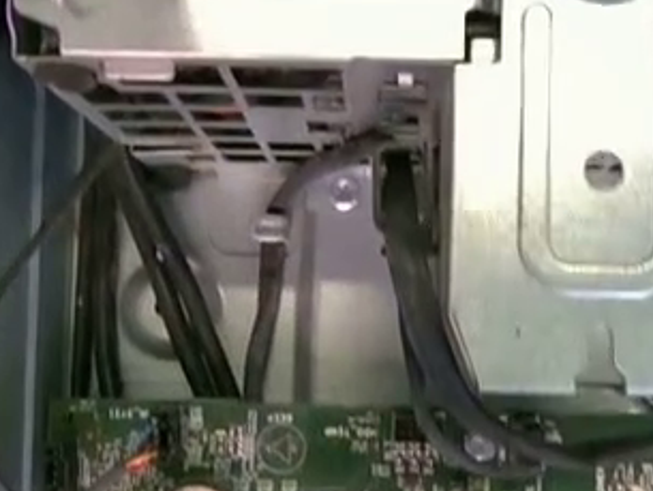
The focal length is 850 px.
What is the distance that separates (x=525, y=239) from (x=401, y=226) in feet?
0.080

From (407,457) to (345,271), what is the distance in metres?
0.053

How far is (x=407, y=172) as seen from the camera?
0.156 metres

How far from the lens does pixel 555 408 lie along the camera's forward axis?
214mm

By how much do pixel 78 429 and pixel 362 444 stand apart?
0.238ft

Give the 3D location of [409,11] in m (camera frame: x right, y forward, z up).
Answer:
(0.014, 0.141, 0.038)

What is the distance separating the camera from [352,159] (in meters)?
0.200

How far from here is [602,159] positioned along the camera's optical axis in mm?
136

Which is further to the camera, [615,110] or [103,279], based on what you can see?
[103,279]

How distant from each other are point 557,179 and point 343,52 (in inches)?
1.58

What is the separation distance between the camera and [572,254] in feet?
0.438

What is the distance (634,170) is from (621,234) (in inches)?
0.41

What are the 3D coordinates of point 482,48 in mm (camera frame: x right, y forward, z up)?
(25, 141, 32)

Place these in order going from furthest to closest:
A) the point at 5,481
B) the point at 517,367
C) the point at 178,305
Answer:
1. the point at 178,305
2. the point at 5,481
3. the point at 517,367

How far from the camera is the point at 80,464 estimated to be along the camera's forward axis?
0.703 ft

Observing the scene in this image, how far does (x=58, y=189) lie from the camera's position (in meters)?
0.220

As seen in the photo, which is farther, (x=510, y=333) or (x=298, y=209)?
(x=298, y=209)

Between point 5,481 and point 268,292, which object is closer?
point 5,481

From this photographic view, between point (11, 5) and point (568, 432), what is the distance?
0.156 meters

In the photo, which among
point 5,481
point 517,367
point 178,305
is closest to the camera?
point 517,367

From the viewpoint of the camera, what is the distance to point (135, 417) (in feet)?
0.707

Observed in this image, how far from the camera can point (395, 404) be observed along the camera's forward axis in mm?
226

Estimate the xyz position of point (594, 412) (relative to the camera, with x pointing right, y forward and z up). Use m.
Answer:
(0.069, 0.213, -0.043)
